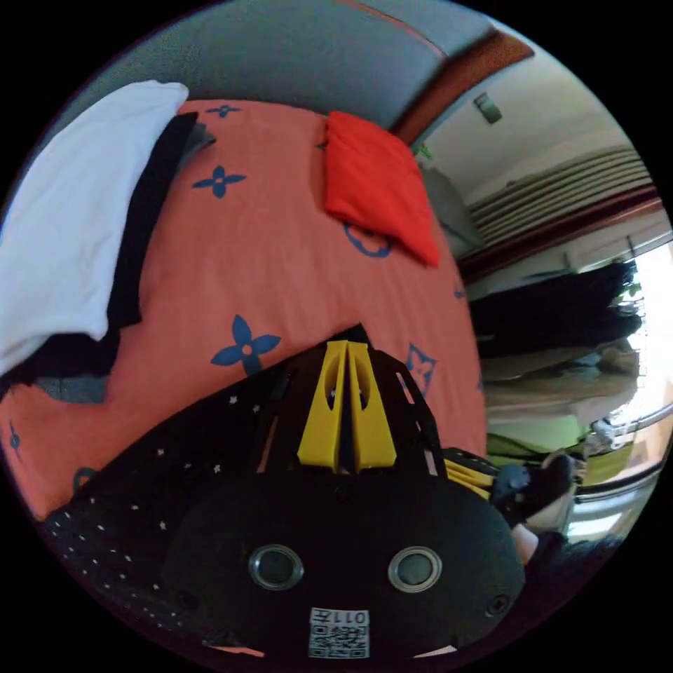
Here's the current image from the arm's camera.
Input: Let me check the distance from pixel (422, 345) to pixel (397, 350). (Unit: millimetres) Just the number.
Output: 30
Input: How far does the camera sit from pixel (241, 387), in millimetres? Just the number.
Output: 86
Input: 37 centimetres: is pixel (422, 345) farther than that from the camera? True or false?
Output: False.
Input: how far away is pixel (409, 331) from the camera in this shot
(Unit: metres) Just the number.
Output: 0.151
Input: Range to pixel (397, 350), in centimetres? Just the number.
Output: 14.2
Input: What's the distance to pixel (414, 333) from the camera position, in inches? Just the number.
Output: 6.1
